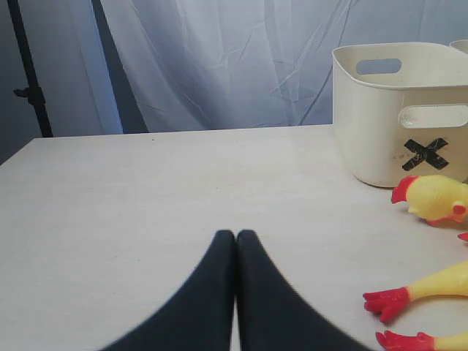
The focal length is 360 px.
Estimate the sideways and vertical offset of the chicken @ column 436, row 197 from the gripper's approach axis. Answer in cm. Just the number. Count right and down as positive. [+21.6, +10.4]
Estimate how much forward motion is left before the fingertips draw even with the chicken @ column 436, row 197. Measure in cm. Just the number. 25.0
